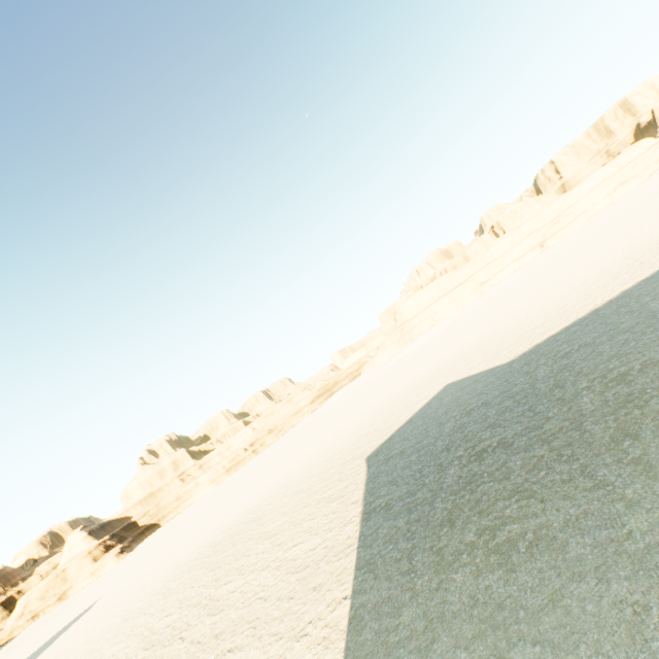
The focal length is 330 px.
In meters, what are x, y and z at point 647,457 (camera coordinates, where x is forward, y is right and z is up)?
(5.20, 5.01, -2.02)

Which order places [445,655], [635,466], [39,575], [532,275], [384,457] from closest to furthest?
1. [445,655]
2. [635,466]
3. [384,457]
4. [532,275]
5. [39,575]

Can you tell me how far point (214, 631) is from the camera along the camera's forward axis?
374 inches

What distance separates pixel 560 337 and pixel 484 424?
5945mm

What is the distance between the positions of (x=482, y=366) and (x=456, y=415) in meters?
5.57

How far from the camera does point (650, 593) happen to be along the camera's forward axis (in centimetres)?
355

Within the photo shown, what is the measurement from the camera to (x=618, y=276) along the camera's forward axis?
15.9 m

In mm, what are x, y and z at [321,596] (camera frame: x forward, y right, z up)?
(7574, -178, -6142)

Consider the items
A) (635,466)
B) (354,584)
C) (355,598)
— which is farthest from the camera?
(354,584)

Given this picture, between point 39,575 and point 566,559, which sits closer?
point 566,559

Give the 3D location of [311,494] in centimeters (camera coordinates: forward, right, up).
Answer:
(1619, -89, -812)

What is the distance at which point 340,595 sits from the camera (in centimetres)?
715

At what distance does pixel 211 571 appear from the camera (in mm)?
15289

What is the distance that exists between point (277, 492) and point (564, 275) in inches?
1089

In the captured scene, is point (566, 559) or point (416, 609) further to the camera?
point (416, 609)

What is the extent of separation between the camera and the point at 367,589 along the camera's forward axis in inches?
266

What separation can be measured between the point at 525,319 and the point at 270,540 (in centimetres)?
1899

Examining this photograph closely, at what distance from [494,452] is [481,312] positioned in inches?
1535

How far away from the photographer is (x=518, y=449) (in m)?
7.81

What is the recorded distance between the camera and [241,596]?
34.5ft

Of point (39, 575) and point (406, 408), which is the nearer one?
point (406, 408)

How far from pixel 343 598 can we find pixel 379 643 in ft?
6.12

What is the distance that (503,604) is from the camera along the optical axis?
4.53m
